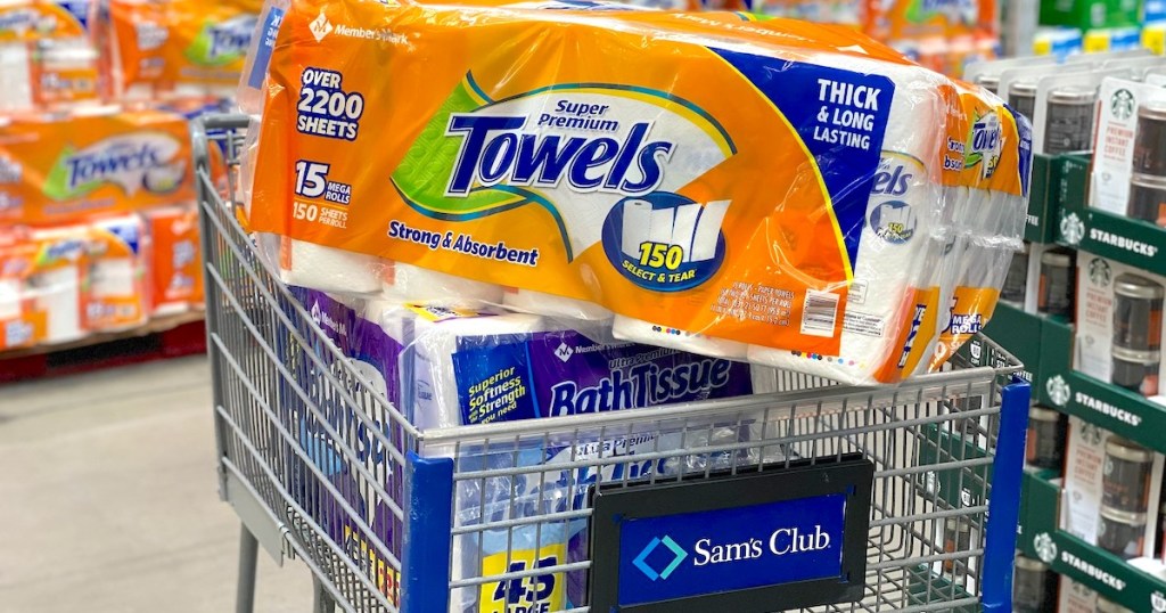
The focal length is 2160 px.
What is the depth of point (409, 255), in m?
2.018
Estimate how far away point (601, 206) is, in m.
1.945
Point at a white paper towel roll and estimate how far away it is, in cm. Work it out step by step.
Position in the image: (886, 235)
Edges: (846, 382), (926, 72)
Size in the image = √((926 − 846)² + (382 − 72)²) = 320 px
Actual size ≈ 27.5 cm
Depth = focal length × actual size ÷ size in the image = 2160 × 27.5 ÷ 320 = 185.6 cm
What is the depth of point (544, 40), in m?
1.946
